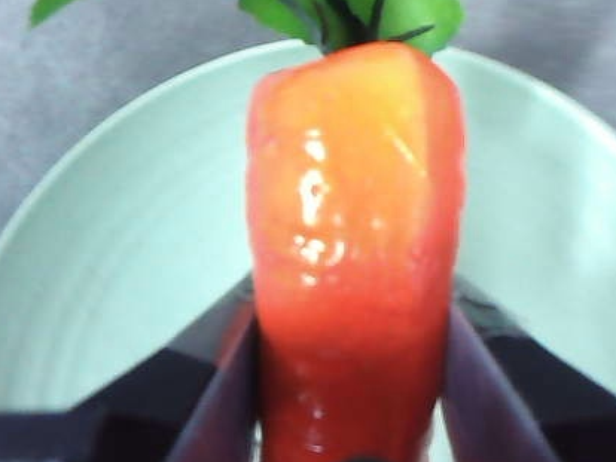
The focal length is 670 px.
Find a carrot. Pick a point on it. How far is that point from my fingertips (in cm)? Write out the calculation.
Where the fingertips would meet: at (351, 286), depth ≈ 13.4 cm
Carrot: at (356, 129), depth ≈ 10.0 cm
Forward = object depth - fingertip depth = 10.0 - 13.4 = -3.4 cm
Right of the fingertips ≈ 0.1 cm
Down from the fingertips ≈ -3.0 cm
Straight-line distance = √(forward² + right² + down²) = √((-3.4)² + 0.1² + (-3.0)²) = 4.5 cm
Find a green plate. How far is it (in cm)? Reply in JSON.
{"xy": [127, 241], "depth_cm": 21.5}
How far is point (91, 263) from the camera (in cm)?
21.1
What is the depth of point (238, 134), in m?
0.223
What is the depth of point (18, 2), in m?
0.268
